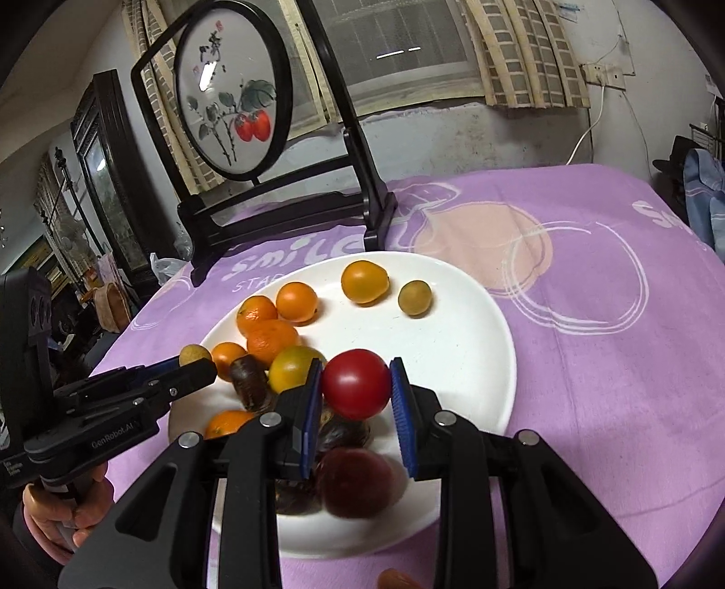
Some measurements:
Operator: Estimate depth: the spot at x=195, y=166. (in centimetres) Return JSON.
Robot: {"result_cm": 89.9}
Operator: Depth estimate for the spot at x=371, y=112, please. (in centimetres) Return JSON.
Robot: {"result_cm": 79.1}
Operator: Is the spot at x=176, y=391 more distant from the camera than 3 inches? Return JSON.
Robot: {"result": true}
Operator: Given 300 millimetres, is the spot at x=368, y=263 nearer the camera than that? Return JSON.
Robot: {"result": true}
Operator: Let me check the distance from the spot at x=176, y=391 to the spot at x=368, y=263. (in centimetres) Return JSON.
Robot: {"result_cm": 17.8}
